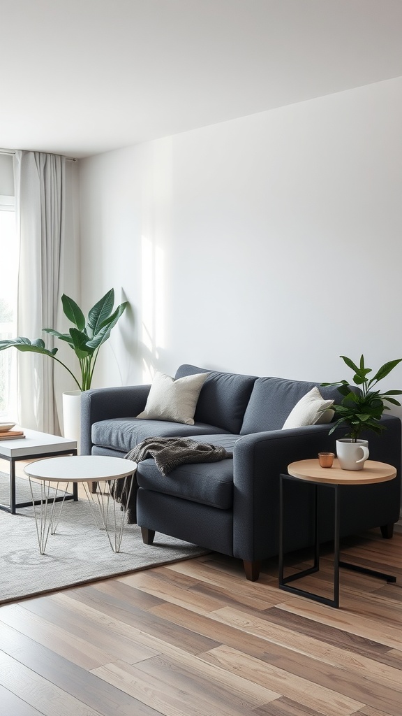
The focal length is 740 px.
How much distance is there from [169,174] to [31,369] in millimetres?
2183

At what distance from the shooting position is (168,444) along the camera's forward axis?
3.99 metres

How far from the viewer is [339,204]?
15.0 feet

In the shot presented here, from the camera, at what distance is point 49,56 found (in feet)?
12.8

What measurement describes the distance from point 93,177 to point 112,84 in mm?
2348

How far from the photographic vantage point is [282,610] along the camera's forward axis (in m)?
3.11

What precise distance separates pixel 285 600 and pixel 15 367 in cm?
411

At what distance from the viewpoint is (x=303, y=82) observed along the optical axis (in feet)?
14.2

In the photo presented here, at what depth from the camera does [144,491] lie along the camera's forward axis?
3.91 meters

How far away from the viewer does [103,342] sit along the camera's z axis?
20.4 feet

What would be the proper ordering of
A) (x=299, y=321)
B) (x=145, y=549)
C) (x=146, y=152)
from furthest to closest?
(x=146, y=152) > (x=299, y=321) > (x=145, y=549)

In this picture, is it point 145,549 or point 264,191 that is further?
point 264,191

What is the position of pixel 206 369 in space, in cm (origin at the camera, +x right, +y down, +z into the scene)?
(4, 9, 554)

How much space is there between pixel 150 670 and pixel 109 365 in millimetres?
4256

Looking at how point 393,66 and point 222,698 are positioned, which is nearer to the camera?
point 222,698

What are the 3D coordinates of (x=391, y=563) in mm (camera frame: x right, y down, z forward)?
(956, 1033, 3701)

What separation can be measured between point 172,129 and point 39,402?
106 inches

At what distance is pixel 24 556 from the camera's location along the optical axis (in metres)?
3.74

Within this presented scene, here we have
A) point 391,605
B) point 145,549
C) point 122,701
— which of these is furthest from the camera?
point 145,549

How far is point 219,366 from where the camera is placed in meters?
5.48

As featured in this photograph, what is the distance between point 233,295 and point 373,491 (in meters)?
1.93

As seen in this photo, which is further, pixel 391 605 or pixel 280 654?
pixel 391 605

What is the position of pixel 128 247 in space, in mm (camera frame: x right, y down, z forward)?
(-619, -941, 6305)
